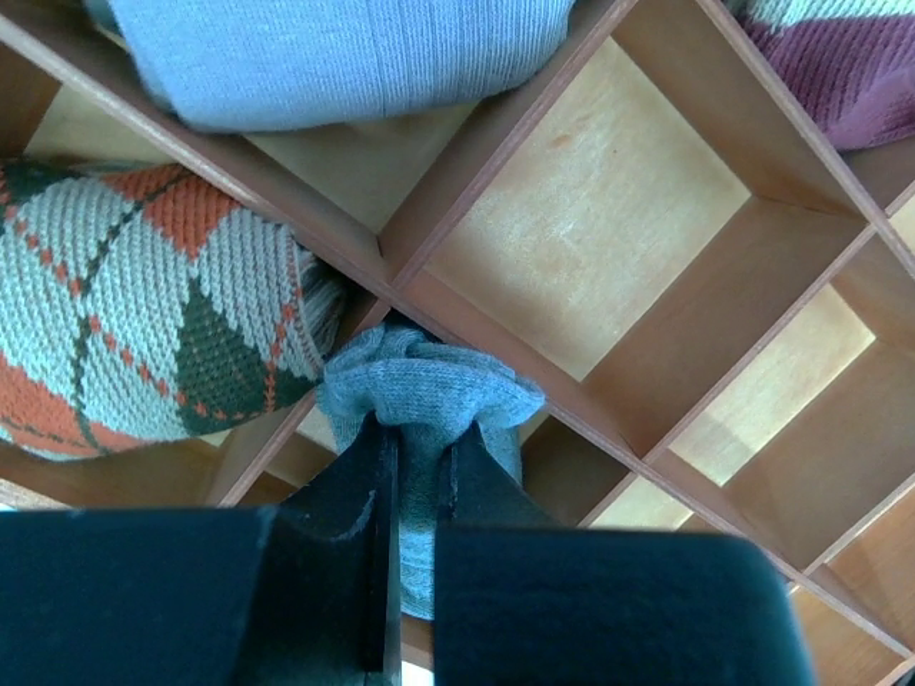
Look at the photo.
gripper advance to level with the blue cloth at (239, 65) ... 1.3 cm.
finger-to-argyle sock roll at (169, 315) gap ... 7.3 cm.
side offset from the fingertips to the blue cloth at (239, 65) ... Left: 3.0 cm.
